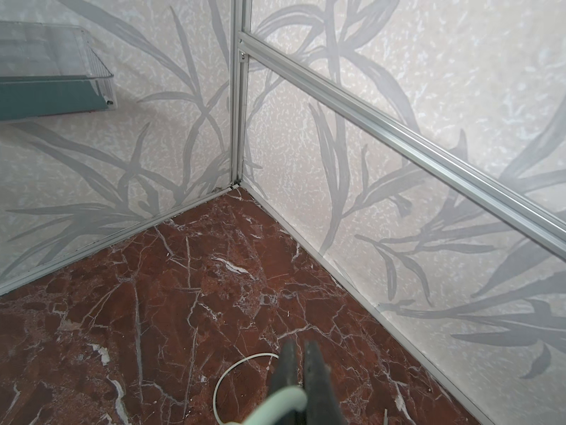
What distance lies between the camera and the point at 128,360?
18.01 inches

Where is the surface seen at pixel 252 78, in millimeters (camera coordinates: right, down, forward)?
(-76, -325, 627)

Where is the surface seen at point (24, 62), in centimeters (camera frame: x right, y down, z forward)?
(-39.6, -21.8, 39.4)

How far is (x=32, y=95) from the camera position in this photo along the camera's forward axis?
1.184 feet

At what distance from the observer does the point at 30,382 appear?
41.9cm

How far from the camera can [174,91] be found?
1.870ft

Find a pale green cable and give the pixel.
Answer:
(278, 403)

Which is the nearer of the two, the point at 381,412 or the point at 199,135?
the point at 381,412

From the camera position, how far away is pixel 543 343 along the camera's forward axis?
1.215 ft

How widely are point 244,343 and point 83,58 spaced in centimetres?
57.3

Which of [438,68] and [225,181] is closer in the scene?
[438,68]

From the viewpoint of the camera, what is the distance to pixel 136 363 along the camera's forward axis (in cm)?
45.6

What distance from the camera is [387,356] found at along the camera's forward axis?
0.528 meters

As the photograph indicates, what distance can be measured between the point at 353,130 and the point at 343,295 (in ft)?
1.245

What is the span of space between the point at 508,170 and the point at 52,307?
82.5 cm

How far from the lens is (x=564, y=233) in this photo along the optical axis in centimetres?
27.8

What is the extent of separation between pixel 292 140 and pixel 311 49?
0.635 ft

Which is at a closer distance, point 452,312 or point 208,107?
point 452,312
